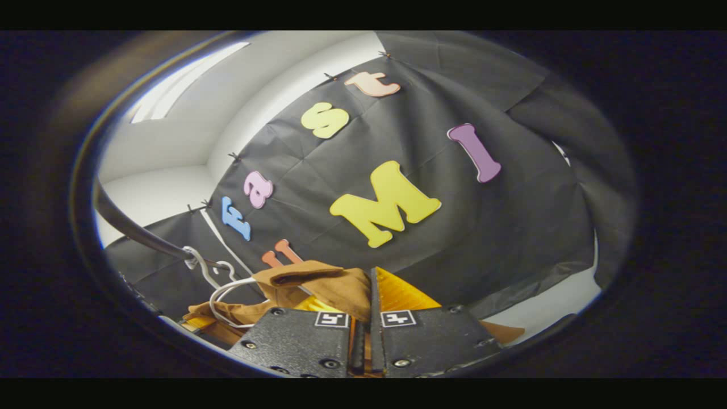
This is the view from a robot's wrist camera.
<question>How far into the scene is the point at x=342, y=341, counting from the camera? (in cm)</question>
<answer>~6.1cm.</answer>
<question>how far the point at x=342, y=341 from the point at x=437, y=102
(in cm)</question>
<answer>~90.0cm.</answer>
<question>hey which is further back, the point at x=489, y=226 or the point at x=282, y=320</question>
<answer>The point at x=489, y=226.</answer>
<question>What's the distance to the point at x=322, y=129 from the camera position? (in cm)</question>
<answer>~77.9cm.</answer>
<question>Depth estimate for the point at x=343, y=115, please. (in cm)</question>
<answer>~73.0cm.</answer>
